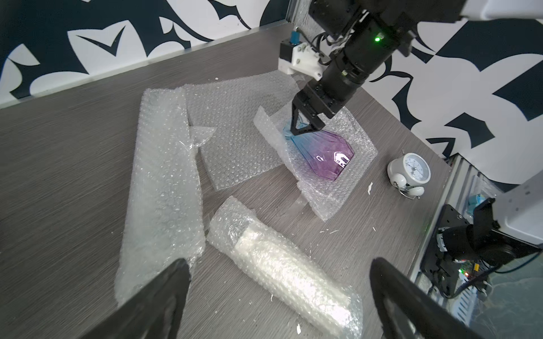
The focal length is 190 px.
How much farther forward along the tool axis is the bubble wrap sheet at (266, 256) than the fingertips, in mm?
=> Approximately 125 mm.
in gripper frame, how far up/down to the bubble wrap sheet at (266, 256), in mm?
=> Down: 147 mm.
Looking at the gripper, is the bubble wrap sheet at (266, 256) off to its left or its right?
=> Left.
